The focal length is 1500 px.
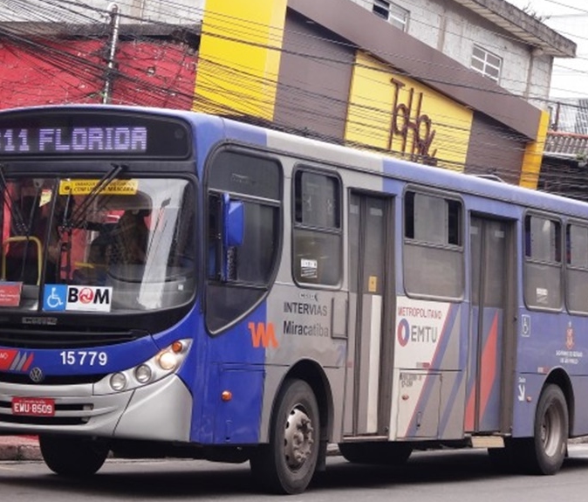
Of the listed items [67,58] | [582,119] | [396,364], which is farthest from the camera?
[582,119]

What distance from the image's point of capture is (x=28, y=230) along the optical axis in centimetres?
1161

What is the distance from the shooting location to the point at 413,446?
1547cm

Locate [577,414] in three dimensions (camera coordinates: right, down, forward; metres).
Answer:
(3.23, 1.86, 17.12)

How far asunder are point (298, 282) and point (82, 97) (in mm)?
14258

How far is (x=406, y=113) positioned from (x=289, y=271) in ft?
61.1

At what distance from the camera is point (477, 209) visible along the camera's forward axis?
15253mm

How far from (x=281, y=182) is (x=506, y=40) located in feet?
85.3

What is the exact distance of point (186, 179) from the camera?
11.3m

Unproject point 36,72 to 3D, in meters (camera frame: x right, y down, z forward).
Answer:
(-4.58, -3.16, 26.60)

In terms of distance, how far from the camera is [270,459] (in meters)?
12.0

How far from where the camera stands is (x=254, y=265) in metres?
11.9

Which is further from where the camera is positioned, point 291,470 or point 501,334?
point 501,334

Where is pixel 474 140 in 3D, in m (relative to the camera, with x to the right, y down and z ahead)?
(3.99, -2.46, 33.22)

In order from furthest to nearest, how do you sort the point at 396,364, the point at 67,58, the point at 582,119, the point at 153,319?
the point at 582,119 > the point at 67,58 > the point at 396,364 > the point at 153,319

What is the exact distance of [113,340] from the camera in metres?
11.2

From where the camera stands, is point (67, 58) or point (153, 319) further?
point (67, 58)

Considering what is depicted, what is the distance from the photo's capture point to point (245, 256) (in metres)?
11.8

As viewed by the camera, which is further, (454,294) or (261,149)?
(454,294)

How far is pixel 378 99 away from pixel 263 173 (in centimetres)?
1780

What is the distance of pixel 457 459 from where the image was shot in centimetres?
1866

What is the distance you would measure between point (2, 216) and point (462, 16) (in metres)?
25.2

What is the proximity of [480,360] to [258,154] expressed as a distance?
440 cm
